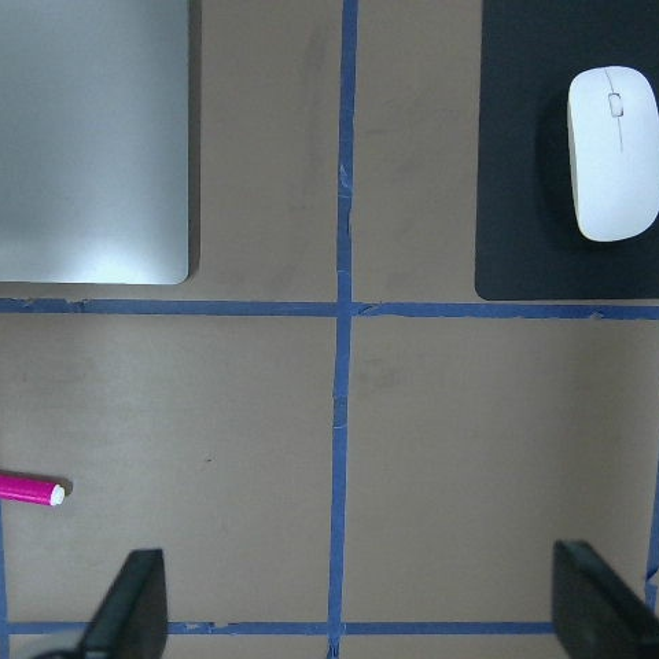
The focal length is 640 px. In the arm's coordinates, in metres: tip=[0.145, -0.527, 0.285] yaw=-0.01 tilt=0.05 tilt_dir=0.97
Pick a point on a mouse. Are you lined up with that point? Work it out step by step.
Mouse: at (614, 126)
Where the gripper would land: (315, 382)
Error right in the picture ≈ 0.193 m
Error up in the picture ≈ 0.165 m
Picture right, in the arm's axes = (cos(yaw), sin(yaw)) = (cos(-0.01), sin(-0.01)) = (1.000, -0.010)
Picture up, in the arm's axes = (-sin(yaw), cos(yaw)) = (0.010, 1.000)
Move = error right × picture right + error up × picture up = 0.193 × (1.000, -0.010) + 0.165 × (0.010, 1.000) = (0.195, 0.163) m
Goal = tip + move = (0.145, -0.527) + (0.195, 0.163) = (0.340, -0.364) m
Distance to move = √(0.195² + 0.163²) = 0.254 m
Lined up (within 0.02 m)? 0.254 ≥ 0.02, so no
